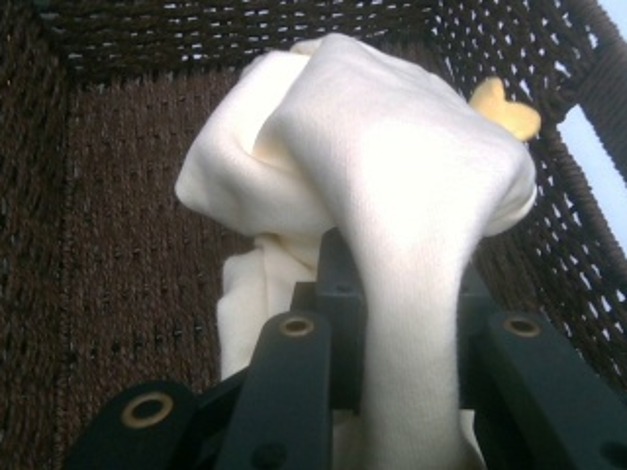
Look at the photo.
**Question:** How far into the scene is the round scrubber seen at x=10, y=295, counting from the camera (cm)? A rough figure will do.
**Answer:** Not in the image

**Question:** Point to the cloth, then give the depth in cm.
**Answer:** x=385, y=167, 9 cm

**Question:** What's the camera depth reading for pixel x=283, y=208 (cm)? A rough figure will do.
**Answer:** 11

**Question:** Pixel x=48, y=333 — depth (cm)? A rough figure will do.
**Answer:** 21

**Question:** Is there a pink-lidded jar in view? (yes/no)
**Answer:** No

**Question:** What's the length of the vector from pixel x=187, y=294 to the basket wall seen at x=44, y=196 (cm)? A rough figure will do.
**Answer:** 9

